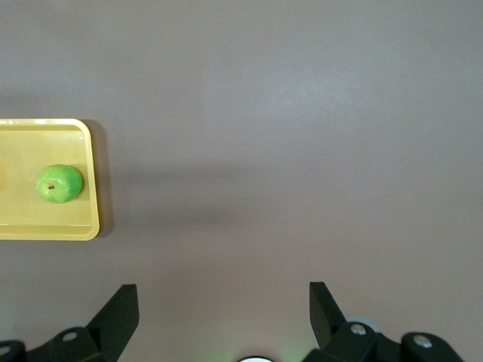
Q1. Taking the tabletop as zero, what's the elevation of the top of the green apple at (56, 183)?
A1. 75 mm

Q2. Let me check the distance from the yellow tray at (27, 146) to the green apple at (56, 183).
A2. 141 mm

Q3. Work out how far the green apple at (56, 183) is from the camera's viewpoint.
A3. 573 mm

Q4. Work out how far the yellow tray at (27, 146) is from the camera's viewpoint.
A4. 629 mm

